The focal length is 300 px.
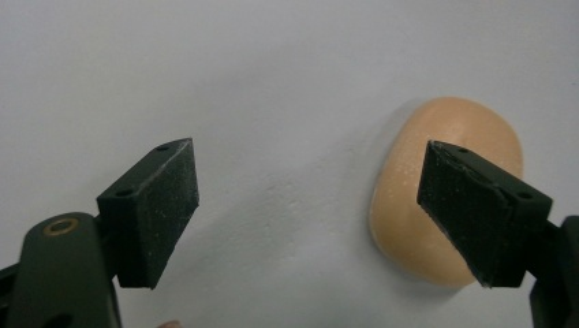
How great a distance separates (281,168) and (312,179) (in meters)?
0.016

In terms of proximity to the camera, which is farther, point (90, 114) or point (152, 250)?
point (90, 114)

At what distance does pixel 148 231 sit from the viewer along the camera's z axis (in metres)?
0.074

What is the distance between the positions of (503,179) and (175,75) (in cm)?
15.9

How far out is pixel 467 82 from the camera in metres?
0.181

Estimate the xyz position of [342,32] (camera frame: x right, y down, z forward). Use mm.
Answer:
(33, -84, 188)

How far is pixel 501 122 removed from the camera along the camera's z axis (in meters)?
0.141

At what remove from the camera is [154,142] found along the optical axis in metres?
0.150

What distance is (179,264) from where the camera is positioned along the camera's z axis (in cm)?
12.8

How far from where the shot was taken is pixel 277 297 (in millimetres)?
126

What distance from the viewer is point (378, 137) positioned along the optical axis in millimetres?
160

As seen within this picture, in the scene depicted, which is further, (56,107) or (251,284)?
(56,107)

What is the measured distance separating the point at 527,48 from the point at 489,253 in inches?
7.53

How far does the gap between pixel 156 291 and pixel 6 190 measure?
0.282ft

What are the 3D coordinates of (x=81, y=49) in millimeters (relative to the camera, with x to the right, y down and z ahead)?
(-120, -66, 169)

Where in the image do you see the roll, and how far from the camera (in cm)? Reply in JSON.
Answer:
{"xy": [403, 200], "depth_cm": 12.4}

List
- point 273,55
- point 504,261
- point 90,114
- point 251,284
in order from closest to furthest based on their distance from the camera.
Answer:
point 504,261 → point 251,284 → point 90,114 → point 273,55

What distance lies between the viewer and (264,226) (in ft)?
0.451
